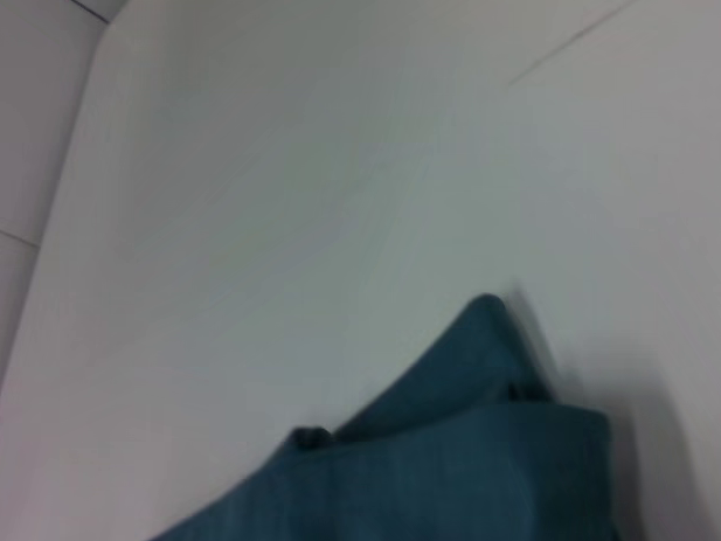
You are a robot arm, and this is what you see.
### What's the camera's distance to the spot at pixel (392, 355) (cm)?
It's roughly 31.8 centimetres from the lens.

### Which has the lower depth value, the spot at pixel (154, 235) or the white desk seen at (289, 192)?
The white desk seen at (289, 192), by the look of it.

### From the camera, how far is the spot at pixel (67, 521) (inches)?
The spot at pixel (67, 521) sits about 20.2 inches away.

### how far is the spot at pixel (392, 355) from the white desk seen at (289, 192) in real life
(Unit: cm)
~17.1 centimetres

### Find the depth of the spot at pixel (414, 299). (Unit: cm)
I'd estimate 32.2 centimetres.

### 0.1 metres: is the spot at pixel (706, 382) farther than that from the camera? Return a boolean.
true

